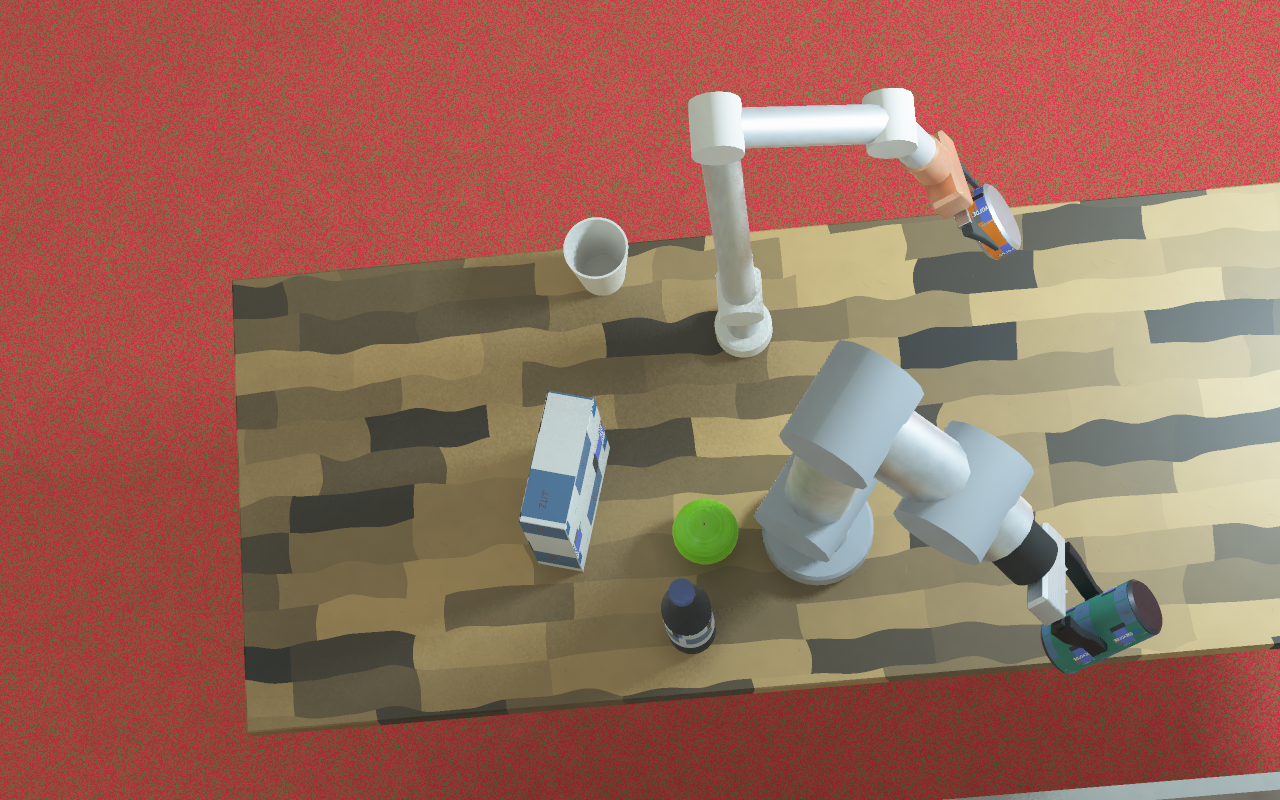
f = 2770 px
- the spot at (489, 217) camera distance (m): 4.36
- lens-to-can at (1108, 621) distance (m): 3.02
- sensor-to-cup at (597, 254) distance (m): 3.58
